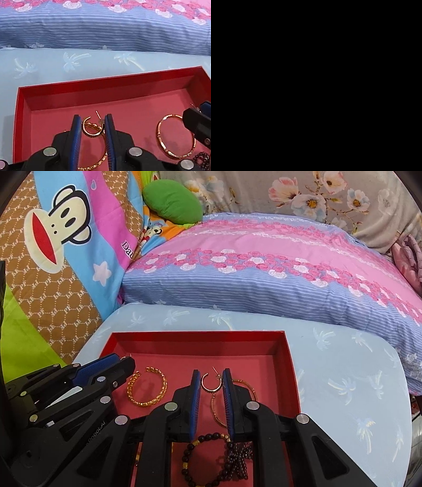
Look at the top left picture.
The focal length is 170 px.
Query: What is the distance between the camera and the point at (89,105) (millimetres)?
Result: 216 mm or so.
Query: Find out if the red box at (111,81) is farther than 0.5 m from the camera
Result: no
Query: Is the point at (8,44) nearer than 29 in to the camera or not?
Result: yes
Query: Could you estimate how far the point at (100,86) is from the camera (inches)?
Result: Roughly 7.7 in.
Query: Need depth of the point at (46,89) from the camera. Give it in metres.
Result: Somewhere near 0.177 m.
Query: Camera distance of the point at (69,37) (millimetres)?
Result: The depth is 315 mm.
